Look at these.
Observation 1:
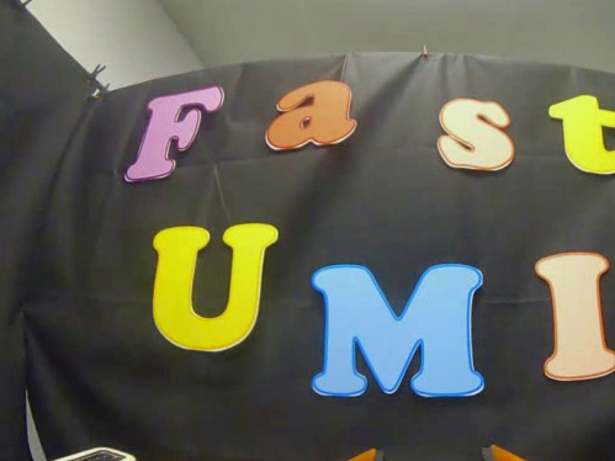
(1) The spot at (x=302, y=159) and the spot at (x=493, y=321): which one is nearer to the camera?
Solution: spot at (x=493, y=321)
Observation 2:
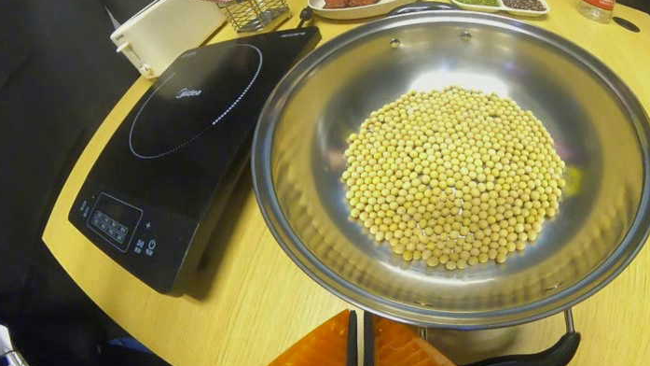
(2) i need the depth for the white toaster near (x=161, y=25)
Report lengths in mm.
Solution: 428
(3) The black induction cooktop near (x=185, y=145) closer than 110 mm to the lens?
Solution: No.
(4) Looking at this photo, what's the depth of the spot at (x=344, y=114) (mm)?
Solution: 240
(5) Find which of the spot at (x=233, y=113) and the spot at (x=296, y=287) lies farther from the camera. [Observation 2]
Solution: spot at (x=233, y=113)
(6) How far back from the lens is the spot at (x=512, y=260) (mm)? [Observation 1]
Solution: 728
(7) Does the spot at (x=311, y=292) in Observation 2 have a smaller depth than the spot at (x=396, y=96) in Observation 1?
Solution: Yes.
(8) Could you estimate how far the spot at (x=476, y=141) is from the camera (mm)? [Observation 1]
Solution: 844
